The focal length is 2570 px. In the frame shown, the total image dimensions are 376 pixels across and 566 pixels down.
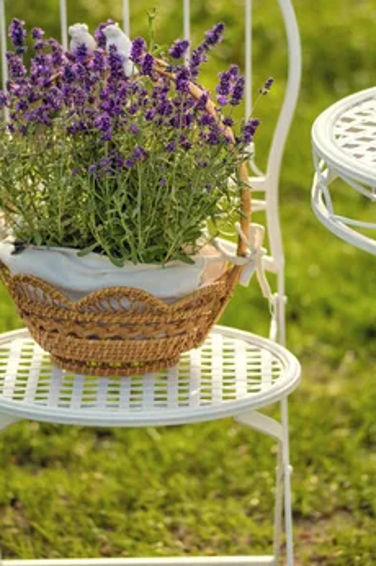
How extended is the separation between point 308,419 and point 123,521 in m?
0.92

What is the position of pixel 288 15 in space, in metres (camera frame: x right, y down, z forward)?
(0.19, -0.52, 4.95)

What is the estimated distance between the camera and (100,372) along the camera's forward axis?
179 inches

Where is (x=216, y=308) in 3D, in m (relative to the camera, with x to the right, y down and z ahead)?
(0.05, 0.05, 4.63)

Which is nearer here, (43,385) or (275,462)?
(43,385)

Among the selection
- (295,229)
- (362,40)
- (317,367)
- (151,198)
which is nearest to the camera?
(151,198)

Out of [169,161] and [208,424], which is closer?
[169,161]

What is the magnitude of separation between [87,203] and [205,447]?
2.31 meters

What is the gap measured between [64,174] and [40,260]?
155mm

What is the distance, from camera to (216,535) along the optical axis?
5971 mm

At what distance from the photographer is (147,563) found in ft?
17.3

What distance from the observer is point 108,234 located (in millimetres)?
4432

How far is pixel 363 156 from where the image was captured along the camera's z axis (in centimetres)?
426

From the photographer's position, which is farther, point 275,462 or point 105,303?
point 275,462

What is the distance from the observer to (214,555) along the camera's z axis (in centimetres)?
586

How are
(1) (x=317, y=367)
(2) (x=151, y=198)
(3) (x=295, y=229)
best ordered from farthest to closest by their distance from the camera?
(3) (x=295, y=229) → (1) (x=317, y=367) → (2) (x=151, y=198)

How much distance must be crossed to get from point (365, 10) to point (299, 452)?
493cm

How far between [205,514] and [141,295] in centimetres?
180

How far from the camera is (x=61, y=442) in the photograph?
659cm

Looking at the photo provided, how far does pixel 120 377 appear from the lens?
15.0 ft

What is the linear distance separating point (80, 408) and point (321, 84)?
620cm

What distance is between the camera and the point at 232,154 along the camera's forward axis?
14.5ft

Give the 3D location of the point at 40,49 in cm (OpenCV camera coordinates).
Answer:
(-27, -42, 463)
